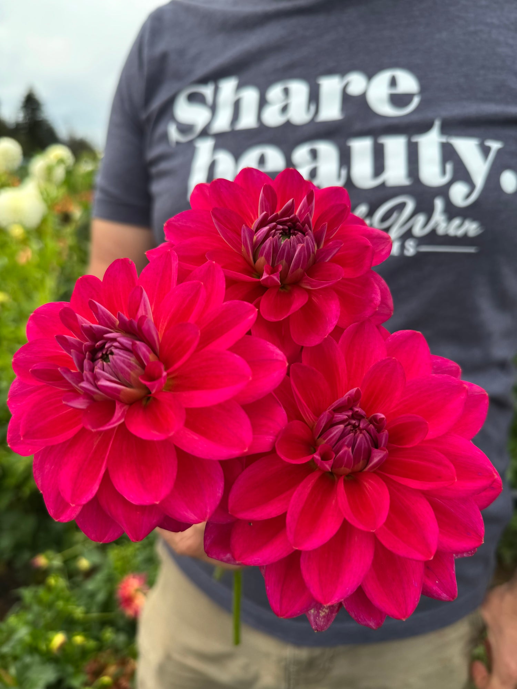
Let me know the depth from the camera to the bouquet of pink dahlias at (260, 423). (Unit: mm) Roughly 306 mm from the viewpoint.
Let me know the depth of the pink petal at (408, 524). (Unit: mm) Roughly 316 mm from the viewpoint.
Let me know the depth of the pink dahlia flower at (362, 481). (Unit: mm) Roughly 328 mm from the viewpoint.
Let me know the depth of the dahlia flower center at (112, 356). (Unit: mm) Roughly 303 mm from the viewpoint.
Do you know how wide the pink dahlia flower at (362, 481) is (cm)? Around 15.3 cm across.
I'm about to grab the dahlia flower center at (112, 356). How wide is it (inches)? My estimate is 2.1 in.
